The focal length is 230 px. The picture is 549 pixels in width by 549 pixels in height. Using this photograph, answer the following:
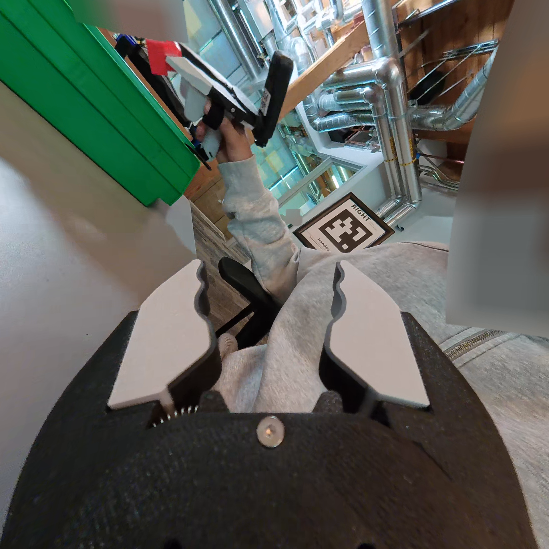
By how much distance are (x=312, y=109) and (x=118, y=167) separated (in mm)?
4222

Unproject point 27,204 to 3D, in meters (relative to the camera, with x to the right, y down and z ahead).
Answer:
(-0.173, -0.049, 0.161)

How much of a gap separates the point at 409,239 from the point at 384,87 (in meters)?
1.63

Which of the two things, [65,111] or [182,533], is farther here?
[65,111]

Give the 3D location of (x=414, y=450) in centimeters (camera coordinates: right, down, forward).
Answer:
(2.9, 3.6, 4.7)

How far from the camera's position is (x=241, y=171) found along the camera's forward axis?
0.40m

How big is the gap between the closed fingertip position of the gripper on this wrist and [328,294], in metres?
0.20

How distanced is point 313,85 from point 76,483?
10.678ft

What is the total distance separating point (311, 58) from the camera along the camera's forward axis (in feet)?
11.01

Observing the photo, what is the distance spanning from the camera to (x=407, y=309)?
0.860ft

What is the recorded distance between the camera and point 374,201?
3293 millimetres

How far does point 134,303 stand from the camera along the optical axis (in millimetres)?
185

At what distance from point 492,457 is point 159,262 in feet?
0.93

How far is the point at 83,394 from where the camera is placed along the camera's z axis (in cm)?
6.1

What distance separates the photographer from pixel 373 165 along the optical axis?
3088mm

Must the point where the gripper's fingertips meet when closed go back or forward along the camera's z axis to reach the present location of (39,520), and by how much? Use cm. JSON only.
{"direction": "back", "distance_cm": 10.3}

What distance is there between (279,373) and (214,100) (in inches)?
14.53

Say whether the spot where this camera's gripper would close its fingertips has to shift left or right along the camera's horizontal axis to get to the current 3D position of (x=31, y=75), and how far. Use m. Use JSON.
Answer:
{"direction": "left", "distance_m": 0.246}

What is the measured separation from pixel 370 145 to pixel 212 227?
289.1 cm

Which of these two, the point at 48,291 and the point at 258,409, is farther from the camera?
the point at 258,409

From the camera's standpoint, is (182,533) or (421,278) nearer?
(182,533)

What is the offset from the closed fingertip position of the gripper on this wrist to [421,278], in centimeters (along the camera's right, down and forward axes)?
(18.2, 1.4, 13.9)

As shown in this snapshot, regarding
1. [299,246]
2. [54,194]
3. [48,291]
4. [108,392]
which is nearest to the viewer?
[108,392]

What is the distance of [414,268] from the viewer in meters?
0.30

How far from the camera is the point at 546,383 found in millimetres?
184

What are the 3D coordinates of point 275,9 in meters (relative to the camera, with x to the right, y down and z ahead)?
(0.010, -3.799, 3.296)

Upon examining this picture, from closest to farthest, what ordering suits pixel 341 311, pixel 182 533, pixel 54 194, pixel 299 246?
pixel 182 533 → pixel 341 311 → pixel 54 194 → pixel 299 246
